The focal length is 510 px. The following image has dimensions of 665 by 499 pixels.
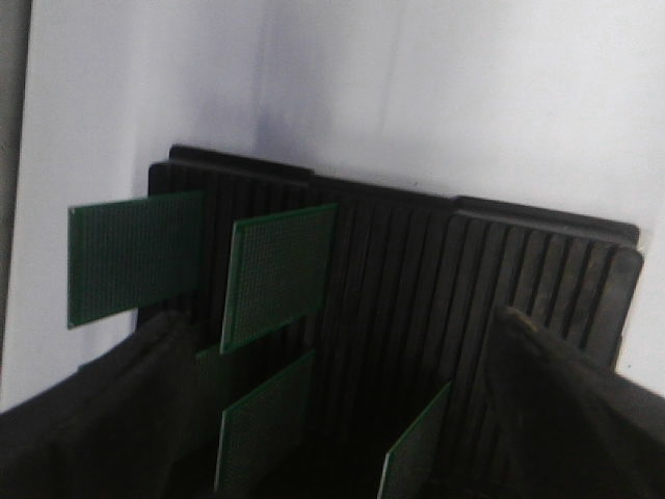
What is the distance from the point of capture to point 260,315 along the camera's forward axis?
0.230 m

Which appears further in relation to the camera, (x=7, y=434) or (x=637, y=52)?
(x=637, y=52)

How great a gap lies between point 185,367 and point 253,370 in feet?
0.655

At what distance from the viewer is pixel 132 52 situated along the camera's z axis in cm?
31.9

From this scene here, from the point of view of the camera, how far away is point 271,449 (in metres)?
0.264

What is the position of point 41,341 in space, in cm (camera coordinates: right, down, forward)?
(-20.2, 7.9, 35.4)

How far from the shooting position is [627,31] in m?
0.257

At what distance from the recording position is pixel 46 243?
0.346 m

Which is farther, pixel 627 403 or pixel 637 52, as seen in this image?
pixel 637 52

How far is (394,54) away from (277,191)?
101 millimetres

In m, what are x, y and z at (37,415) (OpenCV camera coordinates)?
(-0.040, 0.026, 0.070)

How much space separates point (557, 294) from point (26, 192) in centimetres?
33.4

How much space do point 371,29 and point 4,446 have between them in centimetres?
26.9

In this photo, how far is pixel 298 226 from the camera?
0.786 feet

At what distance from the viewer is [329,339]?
0.280 metres

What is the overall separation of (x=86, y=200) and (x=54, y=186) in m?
0.025

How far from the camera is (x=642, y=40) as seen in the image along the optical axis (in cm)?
25.6

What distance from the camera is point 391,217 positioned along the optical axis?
260mm

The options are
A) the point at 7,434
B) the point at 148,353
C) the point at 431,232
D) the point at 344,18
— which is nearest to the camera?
the point at 7,434

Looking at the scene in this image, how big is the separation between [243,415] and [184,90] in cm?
19.4

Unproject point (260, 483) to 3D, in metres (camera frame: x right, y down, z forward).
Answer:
(-0.037, 0.130, 0.259)

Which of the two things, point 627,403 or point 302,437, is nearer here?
point 627,403

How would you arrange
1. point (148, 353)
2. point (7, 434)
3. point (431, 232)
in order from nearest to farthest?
point (7, 434), point (148, 353), point (431, 232)
